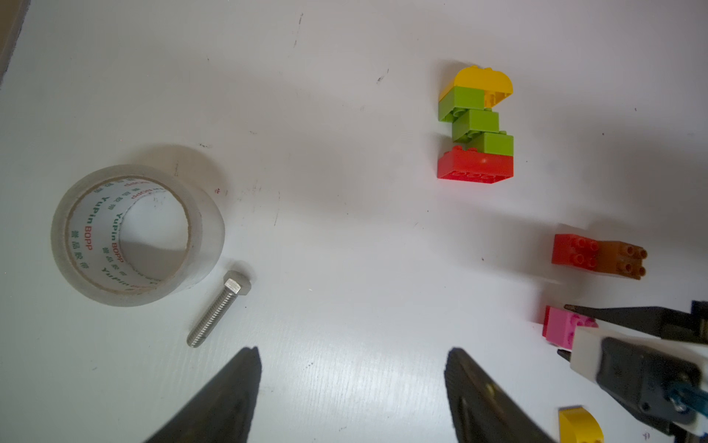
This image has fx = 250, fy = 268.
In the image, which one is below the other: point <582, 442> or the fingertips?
Point <582, 442>.

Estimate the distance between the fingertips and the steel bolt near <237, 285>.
14.6 centimetres.

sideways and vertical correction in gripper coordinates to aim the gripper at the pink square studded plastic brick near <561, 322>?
Right by 21.0 centimetres, down by 10.9 centimetres.

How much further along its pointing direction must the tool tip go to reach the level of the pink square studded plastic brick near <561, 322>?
11.6 centimetres.

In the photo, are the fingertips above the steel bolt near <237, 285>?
No.

